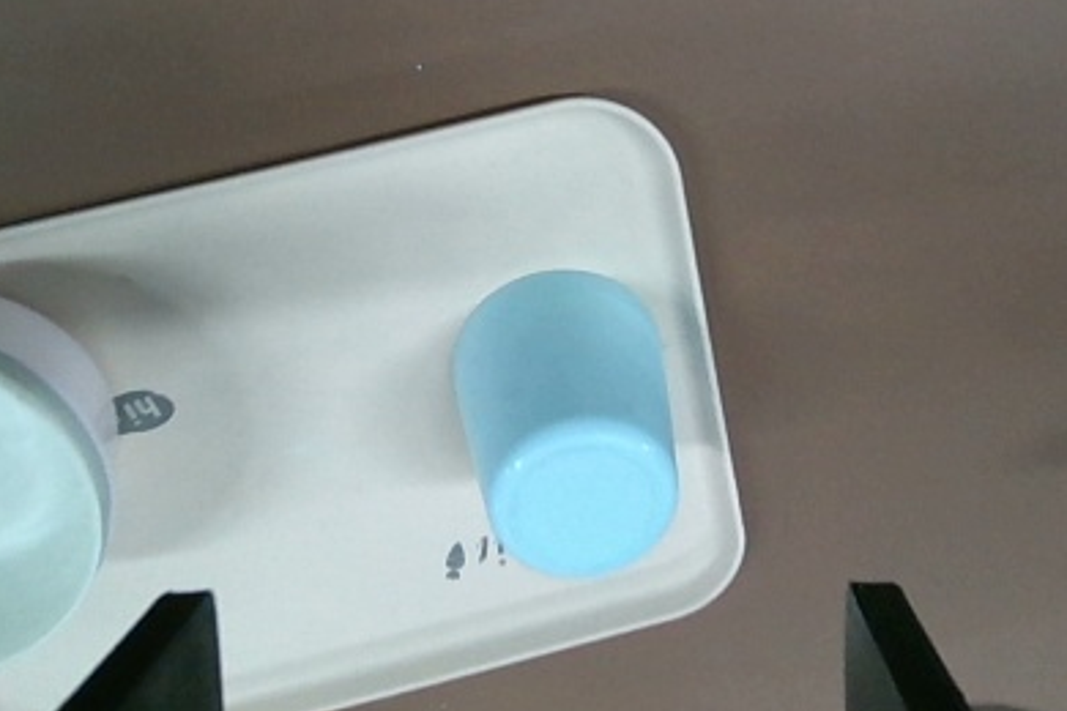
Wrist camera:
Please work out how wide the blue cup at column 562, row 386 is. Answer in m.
0.062m, roughly.
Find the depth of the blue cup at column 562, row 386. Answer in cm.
Looks like 31.6cm.
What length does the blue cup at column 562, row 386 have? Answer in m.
It's 0.102m long.
